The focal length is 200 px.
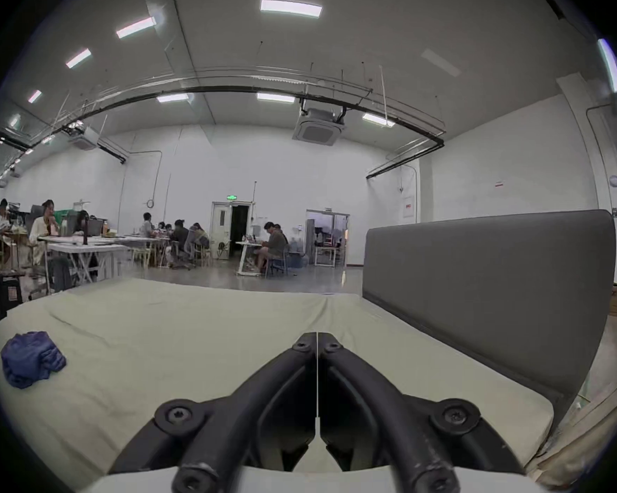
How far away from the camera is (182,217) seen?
636.1 cm

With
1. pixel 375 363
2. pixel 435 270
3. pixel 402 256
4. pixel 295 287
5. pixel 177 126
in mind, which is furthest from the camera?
pixel 177 126

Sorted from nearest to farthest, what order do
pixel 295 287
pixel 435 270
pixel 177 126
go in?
1. pixel 435 270
2. pixel 295 287
3. pixel 177 126

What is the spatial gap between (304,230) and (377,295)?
244.60 inches

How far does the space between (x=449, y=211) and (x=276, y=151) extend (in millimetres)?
6960

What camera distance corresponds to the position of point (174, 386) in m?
0.335

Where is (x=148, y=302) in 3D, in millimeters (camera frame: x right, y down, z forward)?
(-844, 292, 803)

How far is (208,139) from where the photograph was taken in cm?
614.2

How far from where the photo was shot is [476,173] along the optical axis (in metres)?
4.802

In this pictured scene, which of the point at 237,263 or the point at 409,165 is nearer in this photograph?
the point at 237,263

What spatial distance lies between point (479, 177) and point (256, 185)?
7.854m

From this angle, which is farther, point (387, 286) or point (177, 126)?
point (177, 126)

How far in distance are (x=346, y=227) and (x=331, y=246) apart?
0.978 metres

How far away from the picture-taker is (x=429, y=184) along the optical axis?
696.0 cm

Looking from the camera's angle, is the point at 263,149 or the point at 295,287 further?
the point at 263,149

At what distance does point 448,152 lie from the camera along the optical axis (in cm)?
599.2

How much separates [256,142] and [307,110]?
409.4cm

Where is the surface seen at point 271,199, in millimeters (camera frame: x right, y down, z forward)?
(-1341, -1709, 7064)

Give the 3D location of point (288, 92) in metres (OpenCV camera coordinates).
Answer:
(-0.421, -3.001, 3.112)

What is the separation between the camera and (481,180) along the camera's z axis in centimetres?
465.1

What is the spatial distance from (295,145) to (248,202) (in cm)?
288.0

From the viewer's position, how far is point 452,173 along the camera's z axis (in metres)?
5.891

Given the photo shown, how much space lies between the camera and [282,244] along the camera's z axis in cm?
437.8
